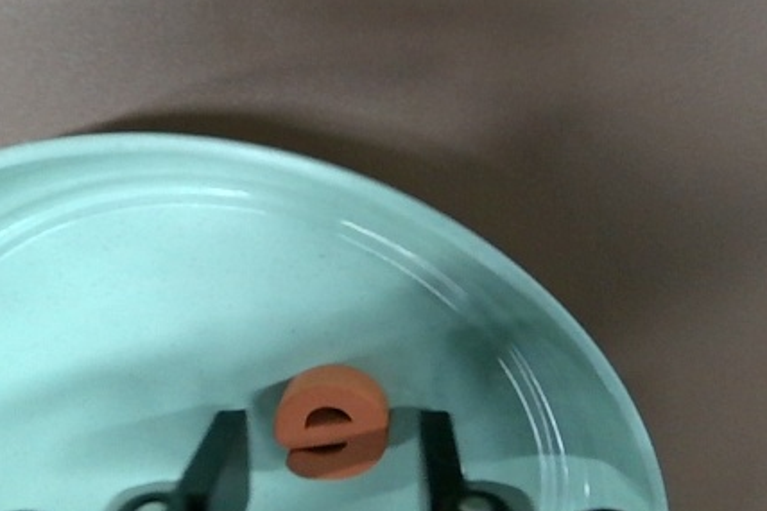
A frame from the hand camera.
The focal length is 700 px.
how far up or down should you move the gripper, in its own frame, to line up on the green plate at (11, 287) (cm)? Number only. Positive means up.

4.2

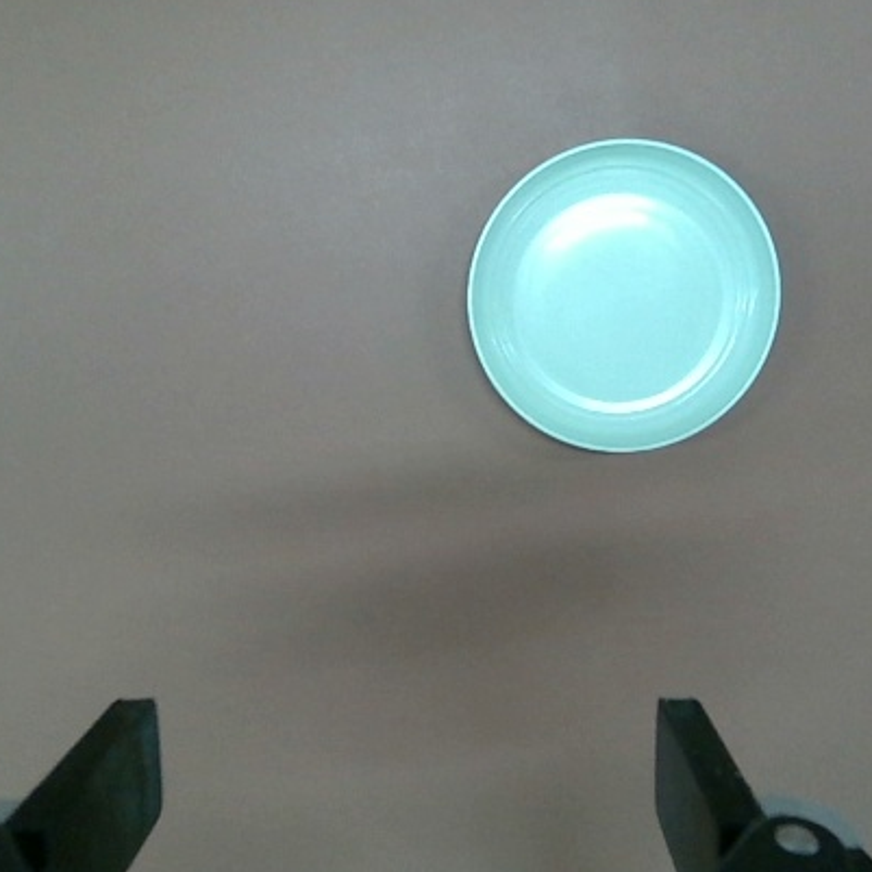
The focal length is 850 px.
how far up or down should you move the gripper, in its own frame, to line up on the green plate at (625, 296) (cm)? Number only. Count up as positive.

9.5

